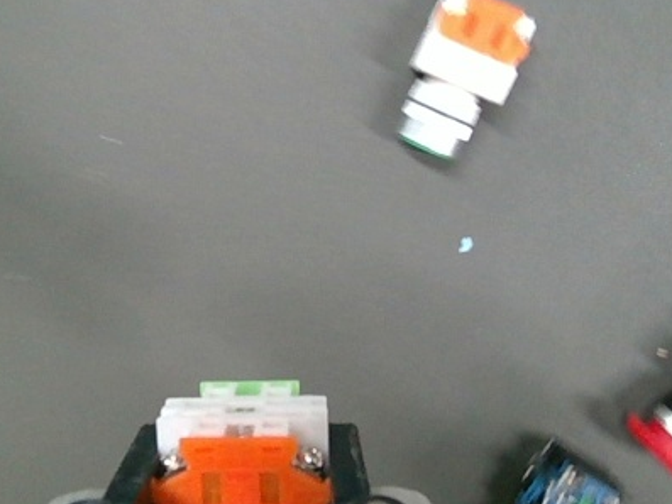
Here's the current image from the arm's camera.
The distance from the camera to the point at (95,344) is 32.0 cm.
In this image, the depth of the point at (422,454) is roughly 32.6 cm.
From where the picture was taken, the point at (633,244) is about 29.6 cm away.
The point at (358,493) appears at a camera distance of 12.8 cm.
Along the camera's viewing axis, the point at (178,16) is 27.8 cm out.
